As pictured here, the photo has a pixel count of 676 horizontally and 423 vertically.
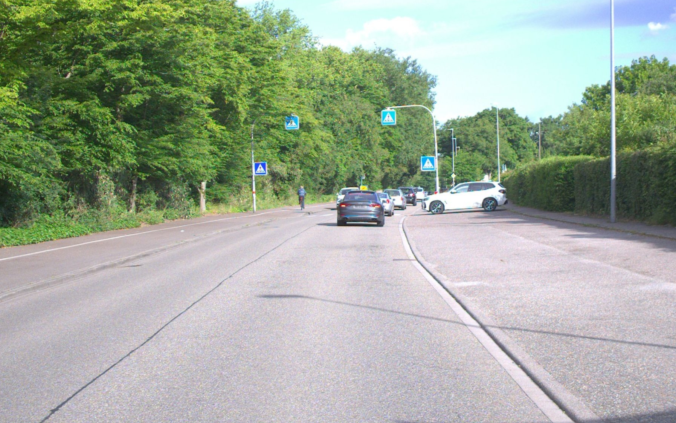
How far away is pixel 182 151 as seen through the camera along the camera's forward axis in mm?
60295

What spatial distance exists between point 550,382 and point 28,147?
29.7 meters

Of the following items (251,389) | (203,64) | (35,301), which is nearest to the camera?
(251,389)

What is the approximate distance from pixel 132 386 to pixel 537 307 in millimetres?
6833

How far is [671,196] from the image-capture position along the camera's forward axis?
35776 mm

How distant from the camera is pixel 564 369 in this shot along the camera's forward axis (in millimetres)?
10638

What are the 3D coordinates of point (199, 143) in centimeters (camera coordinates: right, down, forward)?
(-644, -314, 6001)

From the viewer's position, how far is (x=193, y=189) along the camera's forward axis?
70.2 m

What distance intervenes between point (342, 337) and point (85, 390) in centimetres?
383

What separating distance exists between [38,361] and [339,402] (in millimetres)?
3989

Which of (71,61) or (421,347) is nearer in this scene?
(421,347)

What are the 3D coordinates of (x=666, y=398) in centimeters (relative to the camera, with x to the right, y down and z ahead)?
(232, 131, 916)

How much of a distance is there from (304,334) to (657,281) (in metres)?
6.97

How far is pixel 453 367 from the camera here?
1110cm

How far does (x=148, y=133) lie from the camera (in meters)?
53.7

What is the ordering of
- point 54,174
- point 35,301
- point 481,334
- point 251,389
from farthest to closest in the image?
point 54,174, point 35,301, point 481,334, point 251,389

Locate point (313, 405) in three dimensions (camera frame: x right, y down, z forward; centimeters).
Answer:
(-17, 137, 920)

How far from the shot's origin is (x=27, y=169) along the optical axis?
35.6 meters

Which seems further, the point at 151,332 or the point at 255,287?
the point at 255,287

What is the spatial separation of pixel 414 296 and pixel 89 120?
30.3 meters

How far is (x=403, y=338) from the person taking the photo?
42.9ft

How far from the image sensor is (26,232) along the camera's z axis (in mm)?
35741
